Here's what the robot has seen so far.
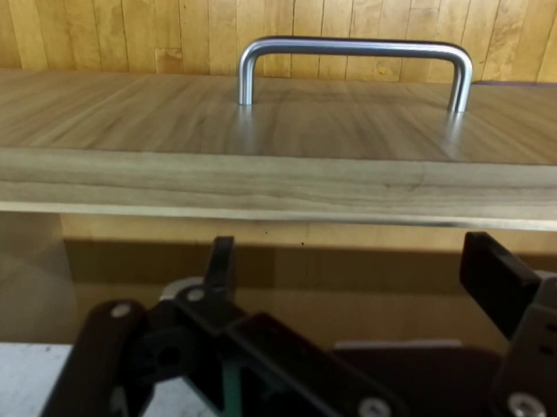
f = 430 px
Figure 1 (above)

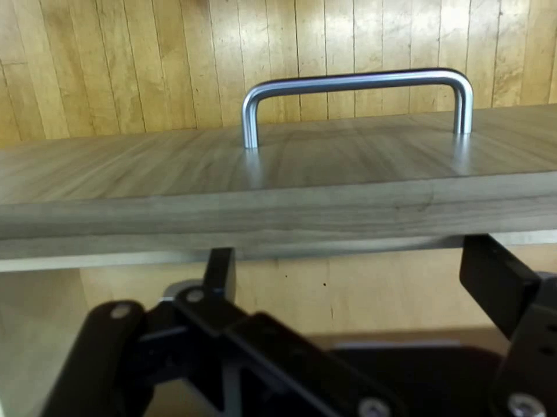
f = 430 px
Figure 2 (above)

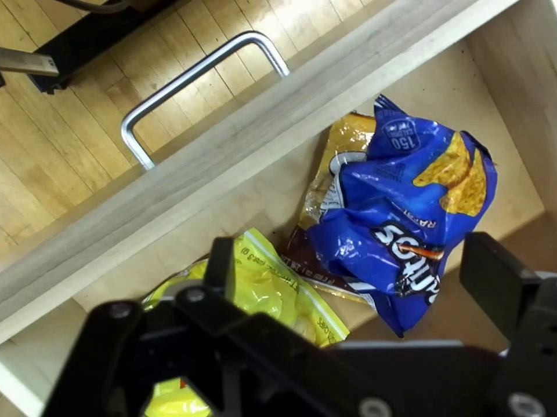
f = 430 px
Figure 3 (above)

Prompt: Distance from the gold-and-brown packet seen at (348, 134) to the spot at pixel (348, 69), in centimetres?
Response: approx. 9.0 cm

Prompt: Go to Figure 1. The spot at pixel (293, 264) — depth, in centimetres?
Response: approx. 29.1 cm

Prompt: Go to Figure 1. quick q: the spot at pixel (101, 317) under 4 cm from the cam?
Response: no

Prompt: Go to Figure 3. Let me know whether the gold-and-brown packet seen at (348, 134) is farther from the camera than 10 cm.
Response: yes

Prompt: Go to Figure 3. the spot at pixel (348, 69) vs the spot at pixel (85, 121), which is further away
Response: the spot at pixel (85, 121)

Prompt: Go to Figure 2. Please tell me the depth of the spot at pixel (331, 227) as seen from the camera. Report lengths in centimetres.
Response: approx. 14.9 cm

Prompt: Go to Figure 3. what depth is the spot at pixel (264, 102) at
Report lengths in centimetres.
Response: approx. 19.7 cm

